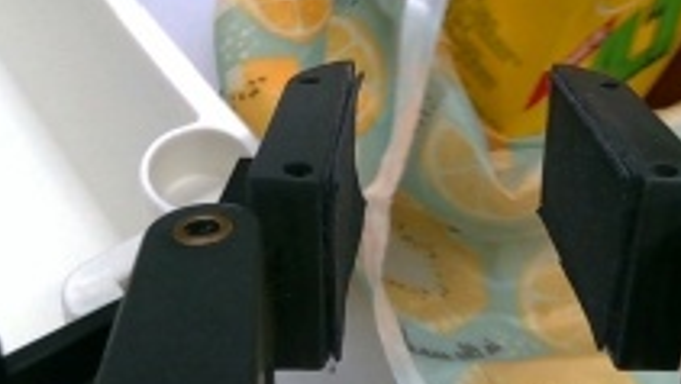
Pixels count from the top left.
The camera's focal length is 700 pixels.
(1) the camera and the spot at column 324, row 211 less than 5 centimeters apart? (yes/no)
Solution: No
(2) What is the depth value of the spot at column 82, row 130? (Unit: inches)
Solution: 6.7 inches
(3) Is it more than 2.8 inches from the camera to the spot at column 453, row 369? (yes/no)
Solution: Yes
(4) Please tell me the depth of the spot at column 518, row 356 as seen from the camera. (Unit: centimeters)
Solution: 15.5 centimeters
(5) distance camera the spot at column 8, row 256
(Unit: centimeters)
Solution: 18.4 centimeters
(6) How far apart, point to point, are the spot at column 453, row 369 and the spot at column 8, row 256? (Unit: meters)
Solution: 0.113 meters
